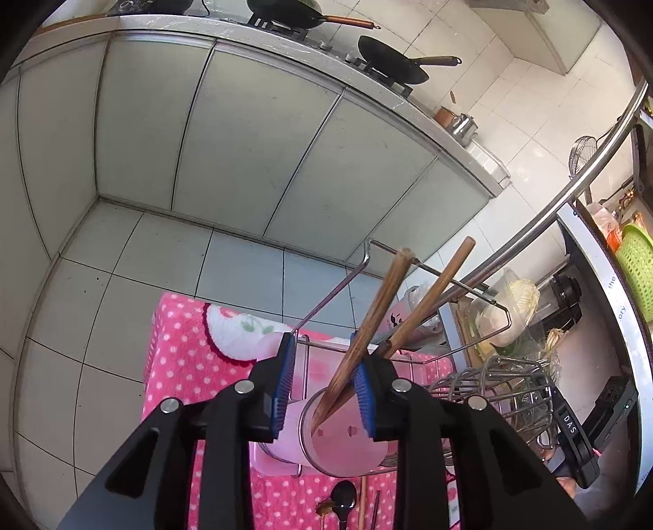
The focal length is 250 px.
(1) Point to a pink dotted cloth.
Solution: column 184, row 367
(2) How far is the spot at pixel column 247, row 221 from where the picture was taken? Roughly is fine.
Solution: 935 mm
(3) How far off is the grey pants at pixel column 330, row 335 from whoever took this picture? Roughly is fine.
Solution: no grey pants visible
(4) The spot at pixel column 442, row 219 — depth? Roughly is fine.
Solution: 988 mm
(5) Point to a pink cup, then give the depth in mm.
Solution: column 347, row 444, 128 mm
